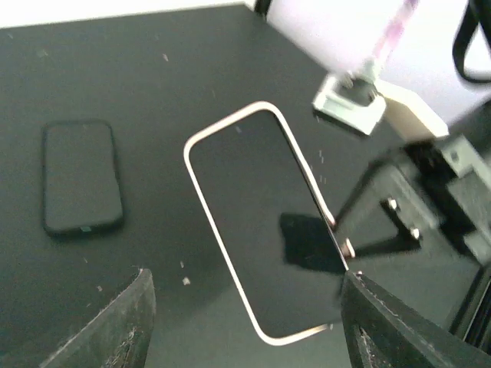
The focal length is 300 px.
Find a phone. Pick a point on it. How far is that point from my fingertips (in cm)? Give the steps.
Where the fingertips would meet: at (248, 290), depth ~ 9.6 cm
Phone: at (268, 215), depth ~ 19.6 cm
Forward = object depth - fingertip depth = 19.6 - 9.6 = 10.0 cm
Right of the fingertips ~ 1.4 cm
Down from the fingertips ~ -1.4 cm
Distance = sqrt(forward**2 + right**2 + down**2) = sqrt(10.0**2 + 1.4**2 + (-1.4)**2) = 10.2 cm
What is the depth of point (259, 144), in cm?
19.7
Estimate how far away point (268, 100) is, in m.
0.516
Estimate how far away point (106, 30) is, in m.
0.511
